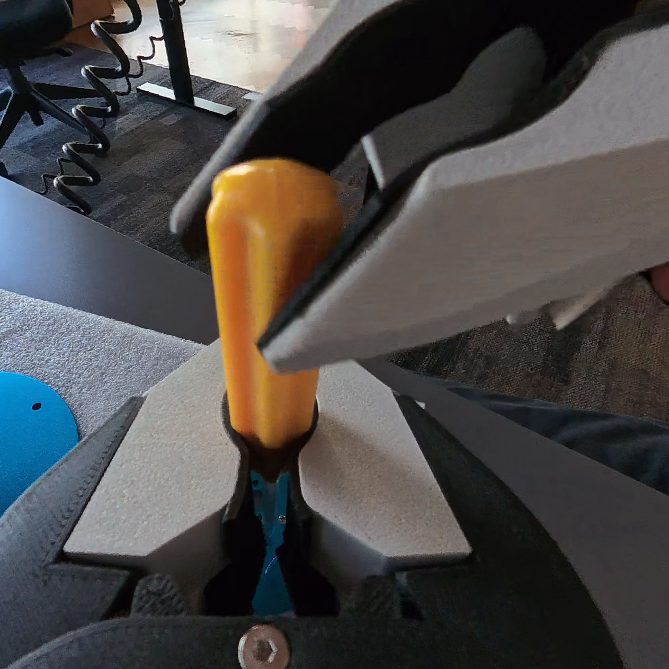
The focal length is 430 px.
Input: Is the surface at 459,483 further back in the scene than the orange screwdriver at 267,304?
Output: Yes
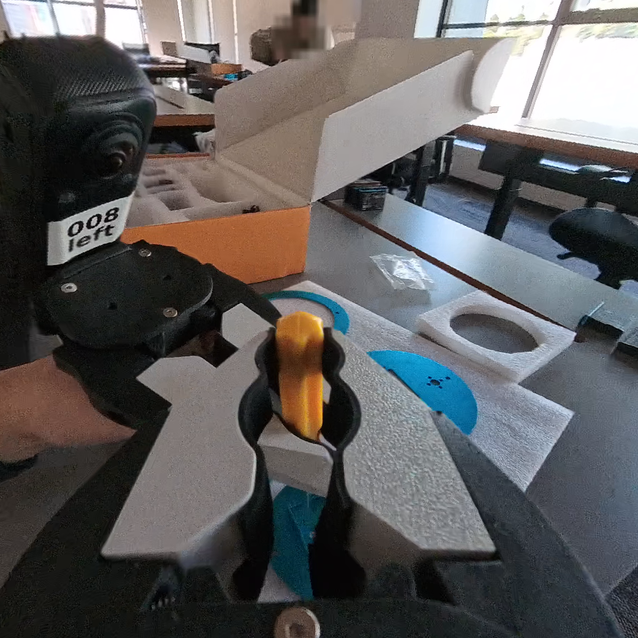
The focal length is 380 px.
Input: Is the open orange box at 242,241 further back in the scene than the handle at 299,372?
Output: Yes
